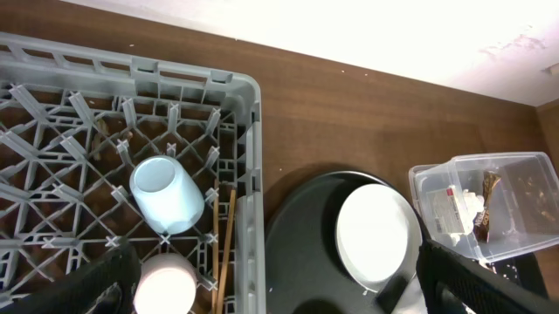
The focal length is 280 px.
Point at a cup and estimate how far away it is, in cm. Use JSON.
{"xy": [166, 191], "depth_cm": 30.0}
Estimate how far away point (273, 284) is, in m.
0.428
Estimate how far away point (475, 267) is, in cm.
7.2
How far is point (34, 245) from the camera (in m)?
0.328
